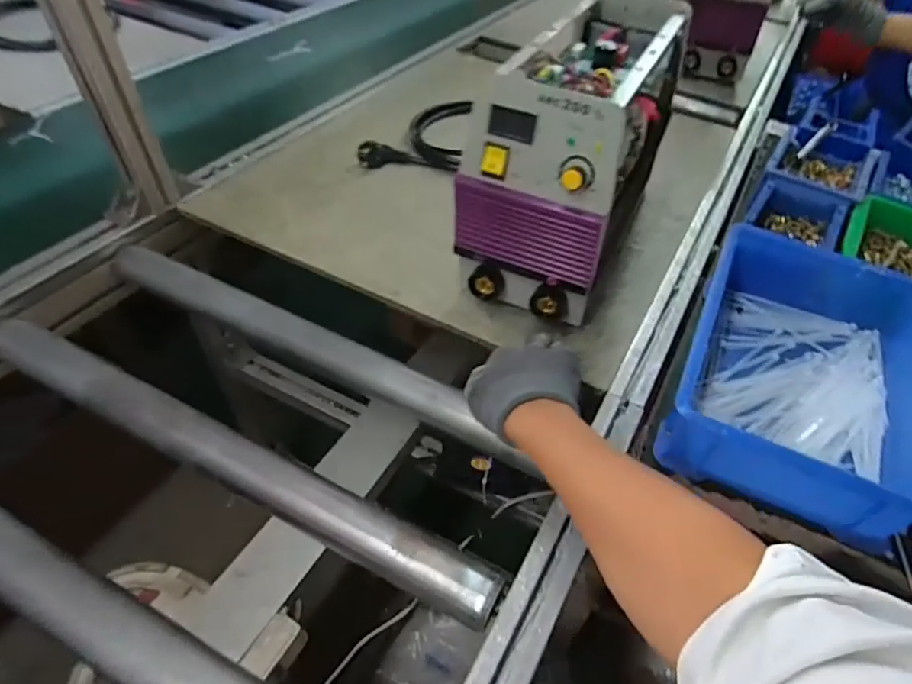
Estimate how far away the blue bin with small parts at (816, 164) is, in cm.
77.7
